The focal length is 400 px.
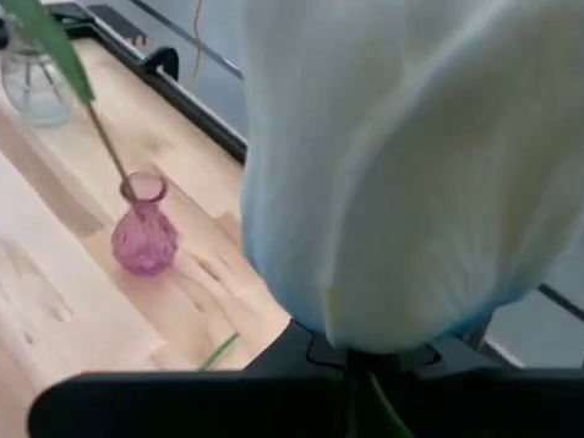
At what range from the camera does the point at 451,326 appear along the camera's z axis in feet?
0.233

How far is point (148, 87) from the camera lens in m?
0.631

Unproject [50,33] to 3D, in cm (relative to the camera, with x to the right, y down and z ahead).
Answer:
(-14.0, -10.8, 23.7)

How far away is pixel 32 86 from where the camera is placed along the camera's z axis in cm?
48.1

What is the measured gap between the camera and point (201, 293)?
1.348 feet

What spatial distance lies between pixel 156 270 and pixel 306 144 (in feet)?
1.186

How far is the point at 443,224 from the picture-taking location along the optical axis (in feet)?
0.209

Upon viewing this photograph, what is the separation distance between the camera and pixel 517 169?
0.202 feet

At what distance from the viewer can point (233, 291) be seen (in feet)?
1.379

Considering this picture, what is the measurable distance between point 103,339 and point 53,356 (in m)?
0.039

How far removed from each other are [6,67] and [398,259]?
1.871 ft

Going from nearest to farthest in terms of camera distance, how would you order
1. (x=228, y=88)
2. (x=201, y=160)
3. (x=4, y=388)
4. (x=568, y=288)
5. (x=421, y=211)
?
1. (x=421, y=211)
2. (x=4, y=388)
3. (x=201, y=160)
4. (x=568, y=288)
5. (x=228, y=88)

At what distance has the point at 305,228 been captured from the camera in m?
0.070

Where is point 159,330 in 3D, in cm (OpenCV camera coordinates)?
(-12.3, 10.5, 37.4)

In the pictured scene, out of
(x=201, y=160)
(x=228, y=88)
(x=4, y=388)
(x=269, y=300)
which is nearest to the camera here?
(x=4, y=388)

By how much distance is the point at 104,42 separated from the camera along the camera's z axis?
0.676 metres

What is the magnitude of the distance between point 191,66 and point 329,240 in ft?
8.655

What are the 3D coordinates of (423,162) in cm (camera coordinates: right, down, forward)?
(2.0, -0.9, 6.1)

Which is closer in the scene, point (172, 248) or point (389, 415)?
point (389, 415)

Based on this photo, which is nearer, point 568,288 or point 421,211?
point 421,211

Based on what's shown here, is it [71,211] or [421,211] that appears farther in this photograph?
[71,211]

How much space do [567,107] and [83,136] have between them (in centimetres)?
56.9
